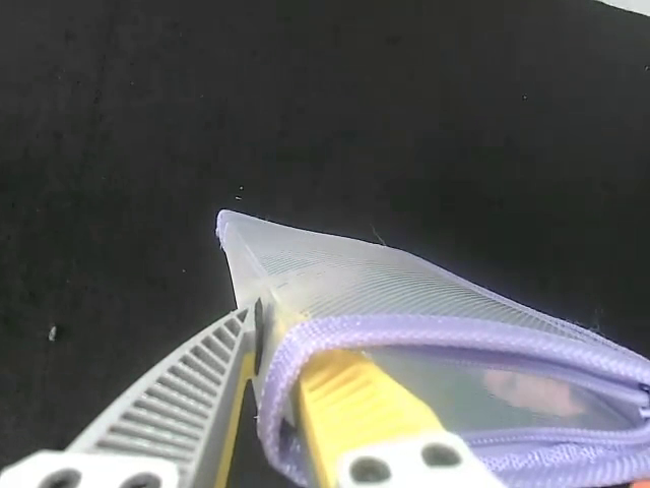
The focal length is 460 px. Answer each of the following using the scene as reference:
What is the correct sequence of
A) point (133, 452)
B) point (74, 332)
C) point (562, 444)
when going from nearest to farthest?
1. point (133, 452)
2. point (562, 444)
3. point (74, 332)

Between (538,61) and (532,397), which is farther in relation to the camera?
(538,61)

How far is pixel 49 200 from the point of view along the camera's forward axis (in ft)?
0.94

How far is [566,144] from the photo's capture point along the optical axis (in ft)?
1.18

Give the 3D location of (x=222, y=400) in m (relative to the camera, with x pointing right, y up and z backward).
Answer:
(-0.019, -0.033, -0.096)

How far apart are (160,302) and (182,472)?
22.7cm

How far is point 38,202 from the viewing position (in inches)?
11.21

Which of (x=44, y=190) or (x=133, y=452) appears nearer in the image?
(x=133, y=452)

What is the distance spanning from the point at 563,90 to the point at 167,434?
391mm

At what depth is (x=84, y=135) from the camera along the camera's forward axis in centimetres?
29.6

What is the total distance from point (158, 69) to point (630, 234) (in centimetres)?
36.8

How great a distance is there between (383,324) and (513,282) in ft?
0.83

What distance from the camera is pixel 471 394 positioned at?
0.15 meters

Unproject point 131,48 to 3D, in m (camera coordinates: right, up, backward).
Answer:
(-0.121, 0.127, -0.311)

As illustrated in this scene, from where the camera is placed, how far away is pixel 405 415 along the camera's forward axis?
87 millimetres

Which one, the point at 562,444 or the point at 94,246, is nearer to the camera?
the point at 562,444

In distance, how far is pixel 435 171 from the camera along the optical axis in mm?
336

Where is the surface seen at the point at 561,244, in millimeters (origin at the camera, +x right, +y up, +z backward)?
(185, -4, -346)

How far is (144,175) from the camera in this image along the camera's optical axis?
298mm

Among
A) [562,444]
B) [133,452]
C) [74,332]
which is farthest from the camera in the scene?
[74,332]

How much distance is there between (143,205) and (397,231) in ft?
0.56

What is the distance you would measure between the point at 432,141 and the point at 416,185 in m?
0.04

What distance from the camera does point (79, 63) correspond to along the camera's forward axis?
30.4 cm
